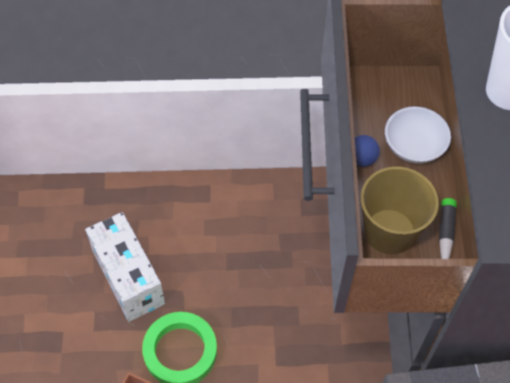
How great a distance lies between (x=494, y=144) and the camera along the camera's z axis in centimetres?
92.4

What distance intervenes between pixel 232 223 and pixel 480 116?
1.936 ft

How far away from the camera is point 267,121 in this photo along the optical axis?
1379 millimetres

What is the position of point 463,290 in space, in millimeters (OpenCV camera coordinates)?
(221, 104, 926)

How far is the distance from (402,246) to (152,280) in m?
0.441

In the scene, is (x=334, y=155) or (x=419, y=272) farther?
(x=334, y=155)

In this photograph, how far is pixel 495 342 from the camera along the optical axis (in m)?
1.040

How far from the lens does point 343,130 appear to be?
0.945 metres

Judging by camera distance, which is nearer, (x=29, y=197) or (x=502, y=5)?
(x=502, y=5)

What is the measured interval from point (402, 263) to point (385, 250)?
128mm

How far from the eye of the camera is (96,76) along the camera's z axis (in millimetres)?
2349

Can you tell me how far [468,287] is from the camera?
90.6 centimetres

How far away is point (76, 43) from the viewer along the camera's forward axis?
94.70 inches

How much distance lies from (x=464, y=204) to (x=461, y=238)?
43 mm

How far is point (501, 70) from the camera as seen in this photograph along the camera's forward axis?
0.900 metres

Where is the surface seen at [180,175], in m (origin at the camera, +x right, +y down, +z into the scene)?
(-0.127, -0.026, 1.489)

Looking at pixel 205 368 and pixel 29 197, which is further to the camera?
pixel 29 197
